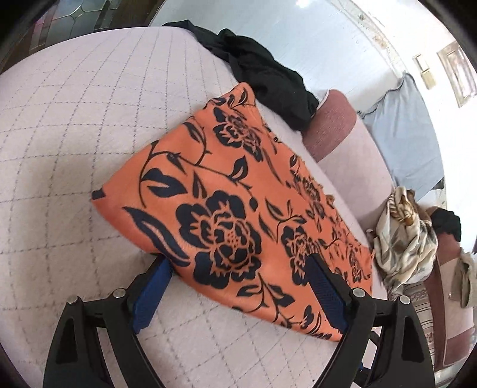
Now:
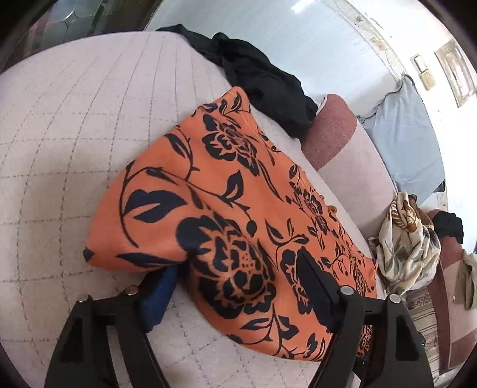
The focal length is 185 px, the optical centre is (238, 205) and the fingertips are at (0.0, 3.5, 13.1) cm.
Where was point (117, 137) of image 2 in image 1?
[138, 125]
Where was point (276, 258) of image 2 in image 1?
[277, 232]
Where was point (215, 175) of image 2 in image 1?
[223, 158]
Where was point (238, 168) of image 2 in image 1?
[244, 154]
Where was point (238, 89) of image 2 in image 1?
[245, 85]
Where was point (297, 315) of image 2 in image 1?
[292, 286]
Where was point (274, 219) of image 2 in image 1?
[275, 199]
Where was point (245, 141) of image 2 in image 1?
[250, 132]
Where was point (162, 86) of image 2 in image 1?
[174, 80]
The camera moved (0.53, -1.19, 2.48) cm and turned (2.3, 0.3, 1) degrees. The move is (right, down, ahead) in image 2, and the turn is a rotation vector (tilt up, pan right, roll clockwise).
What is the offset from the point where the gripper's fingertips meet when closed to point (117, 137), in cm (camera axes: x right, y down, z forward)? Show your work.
In image 1: (138, 125)
Lens distortion: too large to triangulate
Depth by eye ≈ 12.7 cm
Right of the camera ≈ -10.5 cm
Down from the camera ≈ -5.9 cm
Offset = (right, down, depth) − fingertips = (-10.5, -5.9, 12.7) − (0.0, 3.5, 13.1) = (-10.5, -9.4, -0.4) cm
If I closed now, would that point be between the fingertips? no
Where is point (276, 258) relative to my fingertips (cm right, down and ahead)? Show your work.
In image 1: (277, 232)
Lens distortion: too large to triangulate
Depth by eye ≈ 13.8 cm
Right of the camera ≈ 3.0 cm
Down from the camera ≈ 4.1 cm
Offset = (right, down, depth) − fingertips = (3.0, 4.1, 13.8) − (0.0, 3.5, 13.1) = (3.0, 0.6, 0.7) cm
If I closed now, would that point be between the fingertips? maybe
